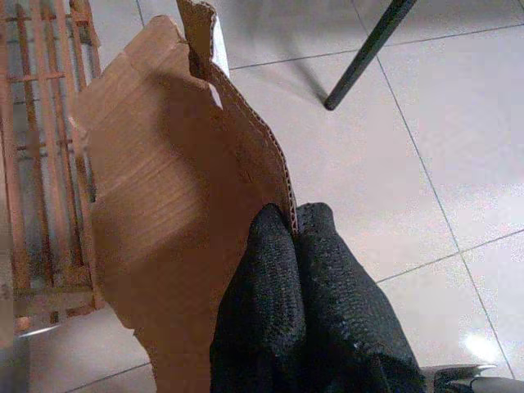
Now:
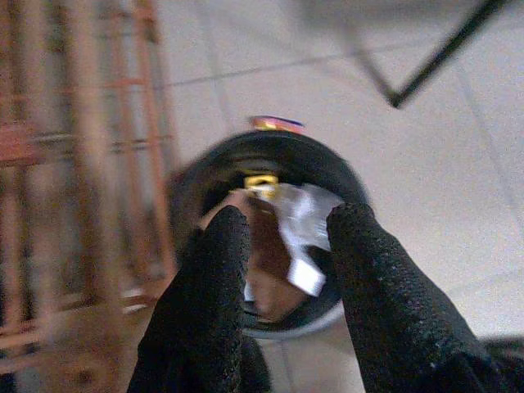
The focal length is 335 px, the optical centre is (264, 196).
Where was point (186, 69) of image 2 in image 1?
hidden
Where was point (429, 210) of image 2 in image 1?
[364, 206]
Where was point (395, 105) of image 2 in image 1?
[329, 108]
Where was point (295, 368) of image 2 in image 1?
hidden
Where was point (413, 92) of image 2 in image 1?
[343, 95]
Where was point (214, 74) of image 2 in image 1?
hidden
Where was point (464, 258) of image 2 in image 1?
[397, 250]
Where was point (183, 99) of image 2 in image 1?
hidden
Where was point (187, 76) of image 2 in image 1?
hidden
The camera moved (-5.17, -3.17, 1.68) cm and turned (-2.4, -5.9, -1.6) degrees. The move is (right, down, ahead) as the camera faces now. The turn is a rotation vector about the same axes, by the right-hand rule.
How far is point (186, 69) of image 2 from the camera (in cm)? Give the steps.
In image 1: hidden, so can't triangulate
Depth: about 71.8 cm
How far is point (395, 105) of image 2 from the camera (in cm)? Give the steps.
In image 1: (329, 108)
Lens distortion: small
Corrected for the turn = (329, 108) rotated by (2.4, 5.9, 1.6) degrees = (369, 93)
Parallax in x = 369 - 395 = -26 px
Pixels from centre = 369 - 264 = 105 px
Depth = (focal length * move right - pixels from centre * move ahead) / parallax = (335 * (-5.17) - 105 * 1.68) / (-26) = (-1731.95 - 176.4) / (-26) = -1908.35 / (-26) = 73.4 cm
